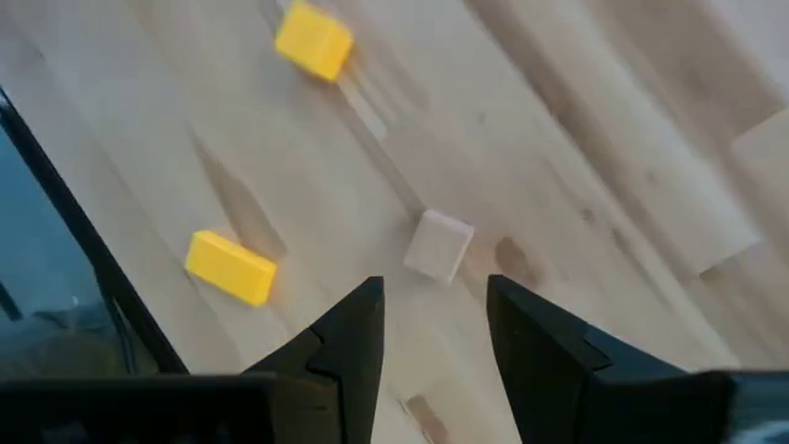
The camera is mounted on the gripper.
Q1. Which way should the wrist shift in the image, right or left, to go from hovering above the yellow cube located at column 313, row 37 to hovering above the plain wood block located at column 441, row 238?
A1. right

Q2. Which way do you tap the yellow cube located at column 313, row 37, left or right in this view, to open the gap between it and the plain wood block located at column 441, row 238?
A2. left

